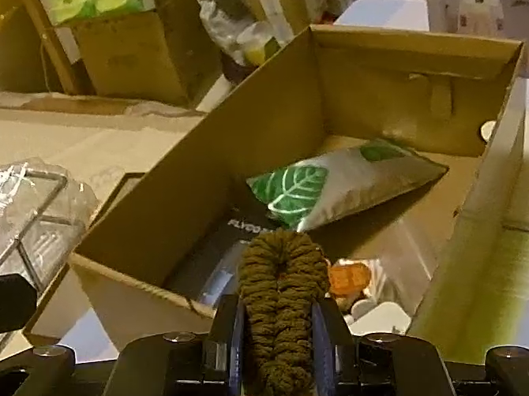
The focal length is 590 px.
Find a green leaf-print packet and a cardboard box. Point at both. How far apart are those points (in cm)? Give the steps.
Green leaf-print packet: pixel (310, 192), depth ≈ 46.6 cm
Cardboard box: pixel (341, 85), depth ≈ 58.4 cm
Offset across the image ≈ 10.9 cm
Depth offset = 58.4 − 46.6 = 11.8 cm
Straight-line distance = √(offset across the image² + depth offset²) = √(10.9² + 11.8²) = 16.1 cm
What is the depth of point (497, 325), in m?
0.399
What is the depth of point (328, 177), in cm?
47.8
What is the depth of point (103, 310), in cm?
36.0
